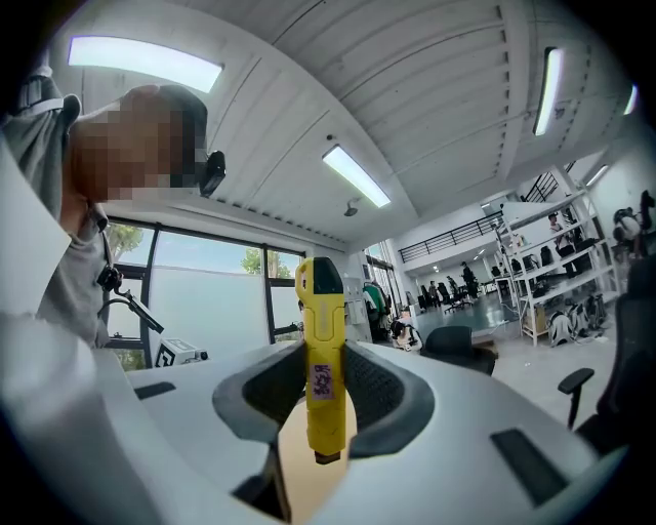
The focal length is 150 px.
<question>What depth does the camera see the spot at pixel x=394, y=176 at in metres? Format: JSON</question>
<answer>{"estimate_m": 1.75}</answer>
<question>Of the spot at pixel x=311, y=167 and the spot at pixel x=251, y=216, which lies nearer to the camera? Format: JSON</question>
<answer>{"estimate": "spot at pixel x=311, y=167"}</answer>
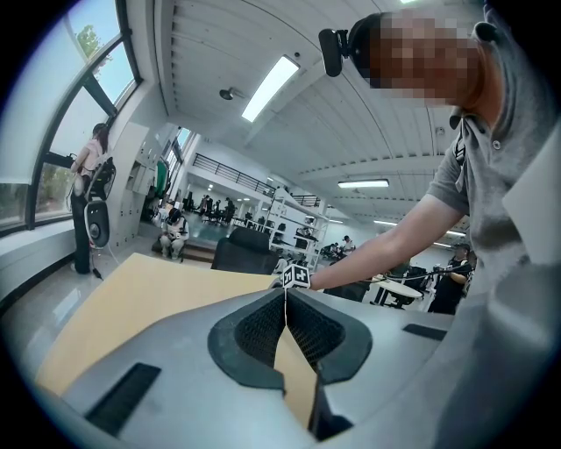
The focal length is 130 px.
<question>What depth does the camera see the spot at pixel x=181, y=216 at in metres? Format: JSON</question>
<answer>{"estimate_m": 1.94}</answer>
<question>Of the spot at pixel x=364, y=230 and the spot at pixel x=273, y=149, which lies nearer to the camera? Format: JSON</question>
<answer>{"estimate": "spot at pixel x=273, y=149"}</answer>
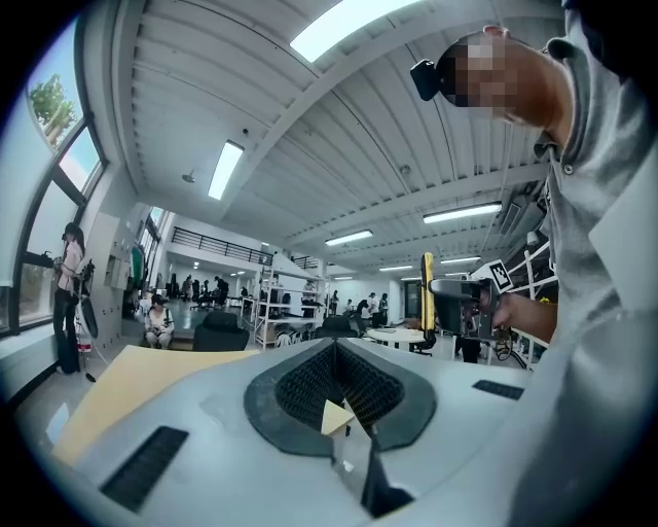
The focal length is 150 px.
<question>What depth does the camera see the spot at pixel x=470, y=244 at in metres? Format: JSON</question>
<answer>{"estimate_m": 3.70}</answer>
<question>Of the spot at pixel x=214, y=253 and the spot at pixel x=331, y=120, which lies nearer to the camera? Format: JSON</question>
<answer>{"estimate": "spot at pixel x=331, y=120"}</answer>
